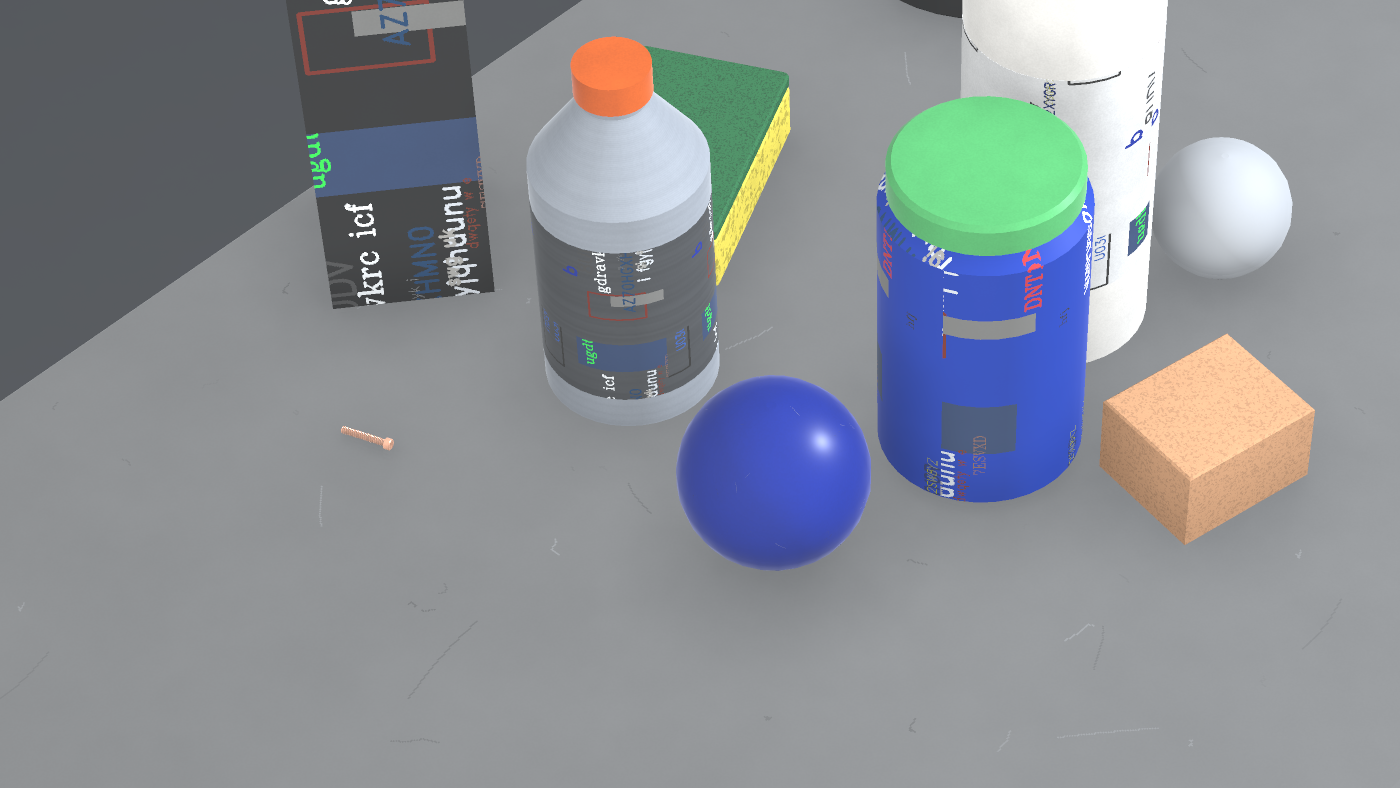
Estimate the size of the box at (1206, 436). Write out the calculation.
Physical span ≈ 7.4 cm
Edges: (1121, 486), (1289, 389)
Span in the image = √((1289 − 1121)² + (486 − 389)²) = 194 px
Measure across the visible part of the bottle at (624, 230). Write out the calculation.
Physical span ≈ 6.8 cm
Edges: (533, 236), (713, 226)
Span in the image = √((713 − 533)² + (236 − 226)²) = 180 px
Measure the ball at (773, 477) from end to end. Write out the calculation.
Physical span ≈ 7.2 cm
Edges: (773, 375), (773, 570)
Span in the image = 570 − 375 = 195 px
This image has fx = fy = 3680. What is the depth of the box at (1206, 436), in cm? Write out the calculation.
Distance = focal length × physical span ÷ span in the image = 3680 × 7.4 ÷ 194 = 140.4 cm
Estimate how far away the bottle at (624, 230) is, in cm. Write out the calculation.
Distance = focal length × physical span ÷ span in the image = 3680 × 6.8 ÷ 180 = 139.0 cm
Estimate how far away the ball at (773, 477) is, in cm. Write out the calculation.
Distance = focal length × physical span ÷ span in the image = 3680 × 7.2 ÷ 195 = 135.9 cm
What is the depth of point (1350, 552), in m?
1.386
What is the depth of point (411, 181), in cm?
145.0
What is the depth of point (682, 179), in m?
1.372
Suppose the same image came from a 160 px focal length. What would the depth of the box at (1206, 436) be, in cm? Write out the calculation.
Distance = focal length × physical span ÷ span in the image = 160 × 7.4 ÷ 194 = 6.1 cm
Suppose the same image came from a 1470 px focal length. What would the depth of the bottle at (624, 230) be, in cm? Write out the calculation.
Distance = focal length × physical span ÷ span in the image = 1470 × 6.8 ÷ 180 = 55.5 cm
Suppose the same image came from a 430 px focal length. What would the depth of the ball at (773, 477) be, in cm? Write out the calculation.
Distance = focal length × physical span ÷ span in the image = 430 × 7.2 ÷ 195 = 15.9 cm
